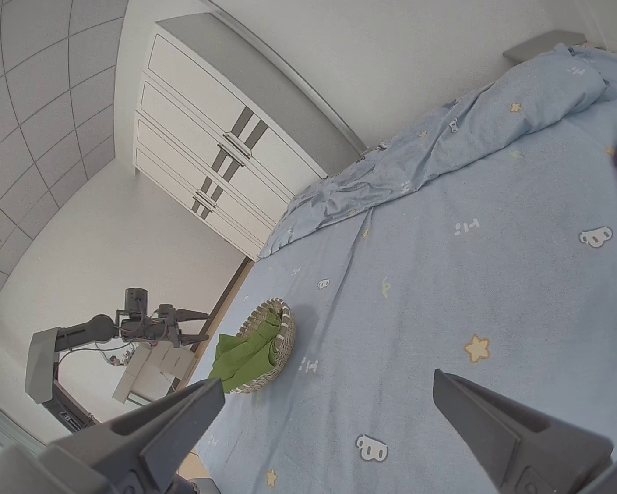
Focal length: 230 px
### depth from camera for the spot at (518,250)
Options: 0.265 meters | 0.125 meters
0.265 meters

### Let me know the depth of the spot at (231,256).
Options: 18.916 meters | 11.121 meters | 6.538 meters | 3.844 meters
3.844 meters

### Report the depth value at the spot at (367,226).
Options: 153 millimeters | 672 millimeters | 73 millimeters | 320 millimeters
672 millimeters

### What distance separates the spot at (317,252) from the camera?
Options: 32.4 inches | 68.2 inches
32.4 inches

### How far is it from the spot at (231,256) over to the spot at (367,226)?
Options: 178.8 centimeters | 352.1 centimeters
352.1 centimeters

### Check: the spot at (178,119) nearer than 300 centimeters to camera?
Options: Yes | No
Yes

